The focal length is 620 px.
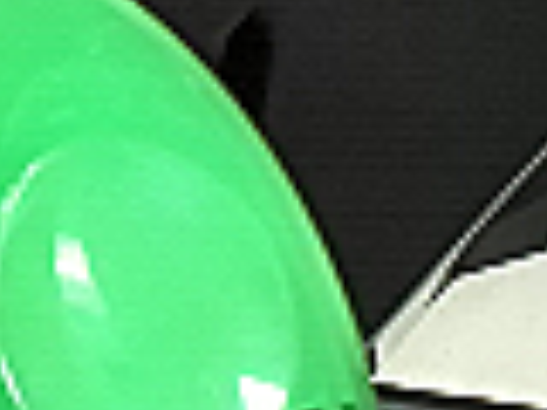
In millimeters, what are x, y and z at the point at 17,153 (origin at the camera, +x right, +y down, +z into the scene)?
(-73, -15, 171)

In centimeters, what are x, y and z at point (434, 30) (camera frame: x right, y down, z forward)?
(10.3, -11.3, 39.8)

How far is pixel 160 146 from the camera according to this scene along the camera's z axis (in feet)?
0.516

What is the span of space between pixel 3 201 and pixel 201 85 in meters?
0.096

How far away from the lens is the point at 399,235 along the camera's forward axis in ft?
1.250

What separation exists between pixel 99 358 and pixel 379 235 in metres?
0.241

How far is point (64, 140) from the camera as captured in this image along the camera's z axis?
0.167 m

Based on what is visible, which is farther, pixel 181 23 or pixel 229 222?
pixel 181 23

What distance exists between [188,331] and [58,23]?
0.273ft

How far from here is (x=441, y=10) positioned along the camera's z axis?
1.309 feet

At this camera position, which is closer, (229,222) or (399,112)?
(229,222)

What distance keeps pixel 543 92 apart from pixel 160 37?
1.073 feet

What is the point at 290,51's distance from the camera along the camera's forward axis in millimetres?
417

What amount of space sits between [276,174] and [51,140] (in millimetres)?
87

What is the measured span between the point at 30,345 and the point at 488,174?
0.941ft

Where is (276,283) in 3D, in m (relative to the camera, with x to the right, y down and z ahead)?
(0.001, 0.019, 0.149)

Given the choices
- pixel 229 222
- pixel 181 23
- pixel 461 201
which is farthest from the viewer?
pixel 181 23

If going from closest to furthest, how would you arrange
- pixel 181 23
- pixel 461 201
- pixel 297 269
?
pixel 297 269
pixel 461 201
pixel 181 23

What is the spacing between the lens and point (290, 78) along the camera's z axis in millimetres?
415

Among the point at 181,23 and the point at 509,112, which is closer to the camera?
the point at 509,112

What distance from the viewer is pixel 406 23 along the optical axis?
40.2 centimetres

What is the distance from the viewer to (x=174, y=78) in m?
0.122

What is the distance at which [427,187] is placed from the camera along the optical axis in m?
0.383
